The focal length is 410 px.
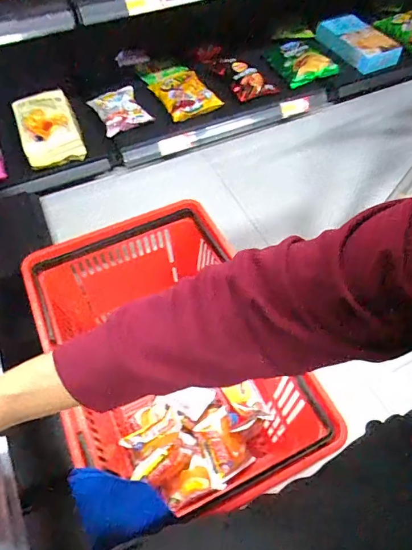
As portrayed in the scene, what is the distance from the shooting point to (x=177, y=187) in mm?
1214

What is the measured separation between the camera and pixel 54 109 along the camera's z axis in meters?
1.03

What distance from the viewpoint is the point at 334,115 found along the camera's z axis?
1.21m

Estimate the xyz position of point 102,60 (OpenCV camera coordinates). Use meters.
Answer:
(-0.275, -0.571, 1.088)

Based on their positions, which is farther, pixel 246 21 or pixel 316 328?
pixel 246 21

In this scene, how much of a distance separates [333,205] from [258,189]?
0.731 ft

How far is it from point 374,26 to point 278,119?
0.41m

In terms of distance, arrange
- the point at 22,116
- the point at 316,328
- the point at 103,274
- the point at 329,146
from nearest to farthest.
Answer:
the point at 316,328
the point at 103,274
the point at 22,116
the point at 329,146

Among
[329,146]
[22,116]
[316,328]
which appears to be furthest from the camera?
[329,146]

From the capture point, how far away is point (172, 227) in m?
0.77

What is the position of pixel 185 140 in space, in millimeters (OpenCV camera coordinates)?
(-55, -366, 1115)

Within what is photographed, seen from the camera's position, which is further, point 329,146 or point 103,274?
point 329,146

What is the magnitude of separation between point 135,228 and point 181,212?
0.294ft

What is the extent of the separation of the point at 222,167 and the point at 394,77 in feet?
1.97

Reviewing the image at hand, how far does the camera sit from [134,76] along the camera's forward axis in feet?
3.77

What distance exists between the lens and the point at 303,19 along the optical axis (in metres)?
1.13

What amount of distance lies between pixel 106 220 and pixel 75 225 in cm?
9.4

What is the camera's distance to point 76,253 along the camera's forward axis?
713 mm

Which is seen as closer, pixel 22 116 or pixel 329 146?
pixel 22 116

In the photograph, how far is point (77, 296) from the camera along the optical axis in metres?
0.78

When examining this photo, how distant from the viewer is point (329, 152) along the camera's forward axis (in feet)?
3.83

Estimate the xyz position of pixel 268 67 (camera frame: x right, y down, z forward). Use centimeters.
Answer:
(17.6, -58.5, 115.1)

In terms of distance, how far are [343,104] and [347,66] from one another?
0.10 m
